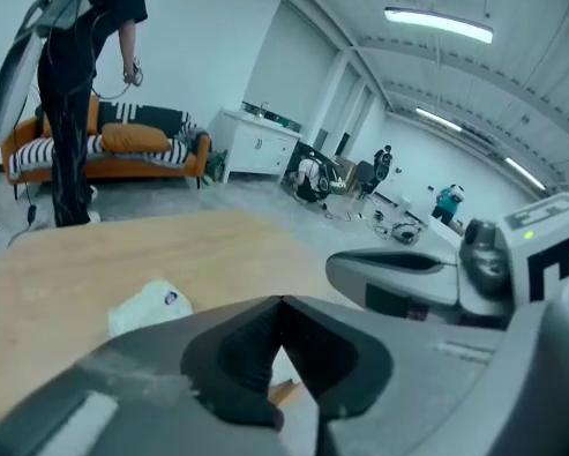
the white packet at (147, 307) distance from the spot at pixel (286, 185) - 2.47 meters
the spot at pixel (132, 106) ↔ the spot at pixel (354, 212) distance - 3.21 meters
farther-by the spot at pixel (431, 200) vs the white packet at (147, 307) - 3.60 meters
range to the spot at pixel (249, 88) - 1.76 meters
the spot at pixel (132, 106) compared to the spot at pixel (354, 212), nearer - the spot at pixel (132, 106)
